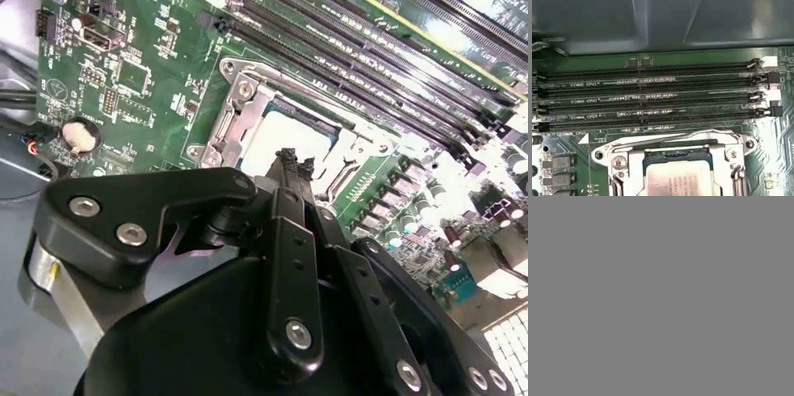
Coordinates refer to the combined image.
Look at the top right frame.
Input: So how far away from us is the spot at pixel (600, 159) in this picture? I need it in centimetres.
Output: 19.8 centimetres
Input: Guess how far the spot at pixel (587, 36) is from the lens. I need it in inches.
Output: 7.2 inches
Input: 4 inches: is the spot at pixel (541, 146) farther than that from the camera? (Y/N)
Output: Y
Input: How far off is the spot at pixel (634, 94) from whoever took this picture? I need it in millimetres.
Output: 202 millimetres
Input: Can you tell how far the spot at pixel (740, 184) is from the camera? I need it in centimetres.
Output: 19.4 centimetres
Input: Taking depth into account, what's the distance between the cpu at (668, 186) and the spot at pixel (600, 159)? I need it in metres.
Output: 0.045 metres
